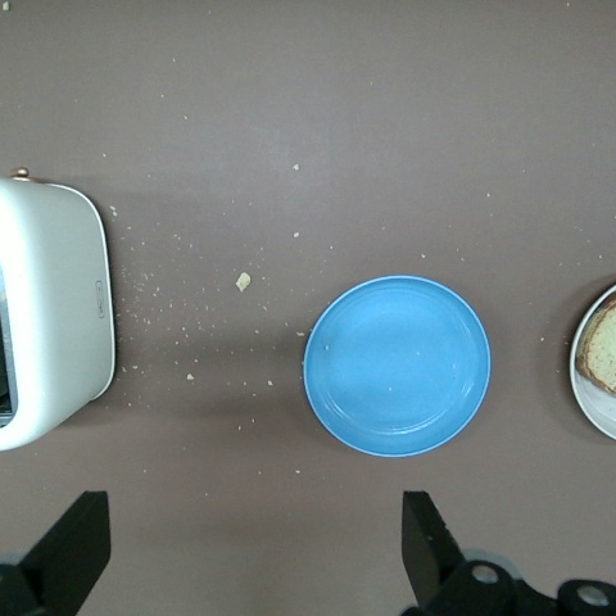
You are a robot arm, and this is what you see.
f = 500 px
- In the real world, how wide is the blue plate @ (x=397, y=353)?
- 7.8 inches
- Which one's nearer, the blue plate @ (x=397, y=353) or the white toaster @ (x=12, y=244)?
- the white toaster
